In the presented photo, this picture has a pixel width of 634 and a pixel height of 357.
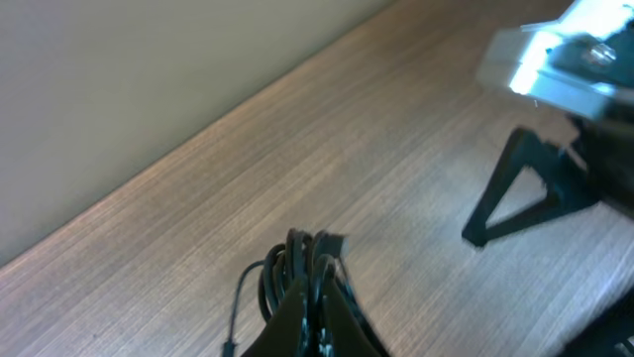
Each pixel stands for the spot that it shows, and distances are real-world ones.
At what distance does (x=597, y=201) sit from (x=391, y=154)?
271mm

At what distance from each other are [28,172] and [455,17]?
0.686 m

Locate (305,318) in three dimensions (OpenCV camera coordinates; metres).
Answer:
(-0.003, 0.031, 0.072)

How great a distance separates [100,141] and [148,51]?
0.397ft

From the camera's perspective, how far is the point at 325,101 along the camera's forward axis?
49.4 cm

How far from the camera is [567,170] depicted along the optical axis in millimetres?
191

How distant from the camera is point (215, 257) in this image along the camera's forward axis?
1.246 feet

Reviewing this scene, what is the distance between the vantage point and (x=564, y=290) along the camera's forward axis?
1.200 feet

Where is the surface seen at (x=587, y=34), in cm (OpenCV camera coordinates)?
(9.2, -4.9, 10.8)

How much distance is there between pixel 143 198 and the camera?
414 millimetres

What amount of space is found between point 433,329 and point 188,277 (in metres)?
0.279

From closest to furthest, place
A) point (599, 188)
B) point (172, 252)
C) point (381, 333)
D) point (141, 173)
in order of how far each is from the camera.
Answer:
point (599, 188), point (381, 333), point (172, 252), point (141, 173)

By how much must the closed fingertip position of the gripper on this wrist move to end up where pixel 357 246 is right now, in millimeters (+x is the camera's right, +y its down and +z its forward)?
(49, 47, 292)

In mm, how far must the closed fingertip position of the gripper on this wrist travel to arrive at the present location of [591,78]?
123

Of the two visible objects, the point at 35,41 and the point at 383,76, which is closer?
the point at 35,41

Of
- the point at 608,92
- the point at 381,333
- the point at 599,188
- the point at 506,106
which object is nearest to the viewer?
the point at 608,92

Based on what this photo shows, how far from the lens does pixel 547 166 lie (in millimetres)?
191

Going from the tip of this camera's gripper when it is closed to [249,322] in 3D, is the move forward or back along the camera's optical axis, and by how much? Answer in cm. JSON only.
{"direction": "forward", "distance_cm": 25.2}

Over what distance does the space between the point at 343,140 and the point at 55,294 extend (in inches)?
15.48

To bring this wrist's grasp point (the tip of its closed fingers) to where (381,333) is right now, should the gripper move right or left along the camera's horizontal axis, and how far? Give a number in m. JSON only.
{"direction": "right", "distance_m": 0.070}

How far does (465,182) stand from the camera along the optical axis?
0.430 m

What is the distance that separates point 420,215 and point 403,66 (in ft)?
0.868

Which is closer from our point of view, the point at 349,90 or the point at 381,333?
the point at 381,333

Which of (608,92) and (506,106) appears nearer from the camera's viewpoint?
(608,92)

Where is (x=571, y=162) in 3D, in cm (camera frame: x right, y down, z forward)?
(15.1, -1.0, 18.9)

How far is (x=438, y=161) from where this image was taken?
446mm

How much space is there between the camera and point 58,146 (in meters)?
0.339
